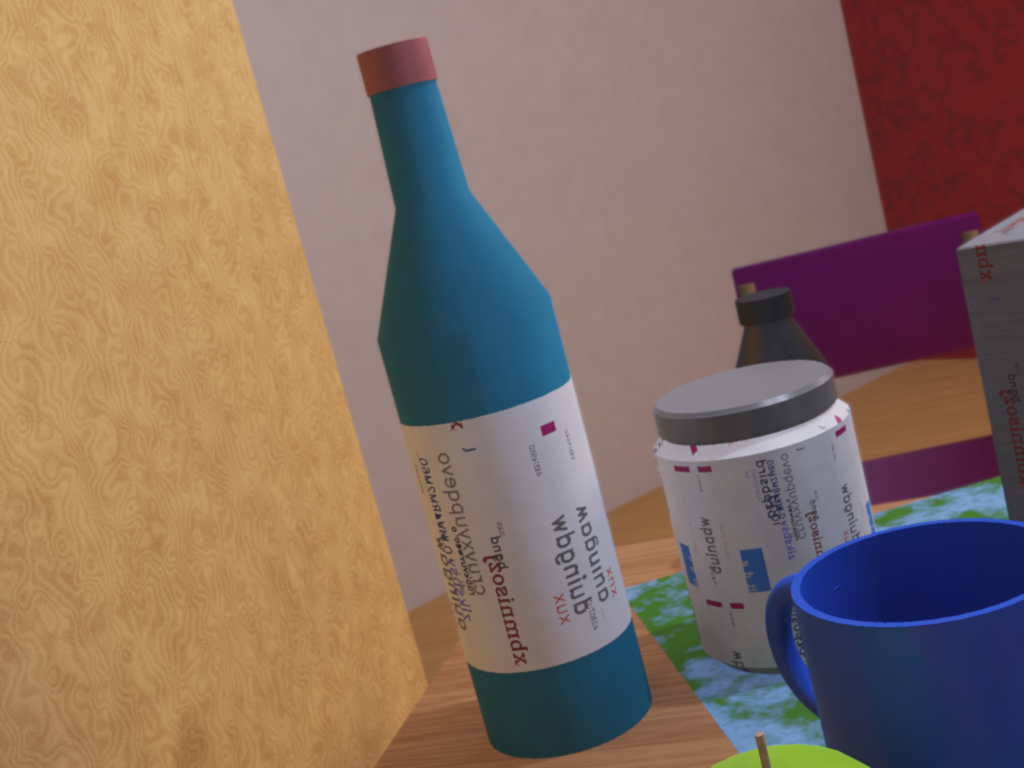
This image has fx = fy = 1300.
Compute the depth of the jar near [756, 493] in camera coordinates.
Answer: Relative to the camera, the jar near [756, 493] sits at a depth of 548 mm.
More than 700 mm between the camera and the mug near [916, 667]? True or false?
Answer: False
In the actual world, point [808, 727] is how far from the bottle near [497, 444]?
Answer: Point [808, 727] and the bottle near [497, 444] are 167 mm apart.
Is point [808, 727] more than 300 mm from where the picture was taken? True or false?
Answer: True
What is the depth value of point [1006, 541]?
Answer: Point [1006, 541] sits 446 mm from the camera.
Checking: how far is point [576, 380] from my camera right now?
Answer: The camera is separated from point [576, 380] by 3940 mm.
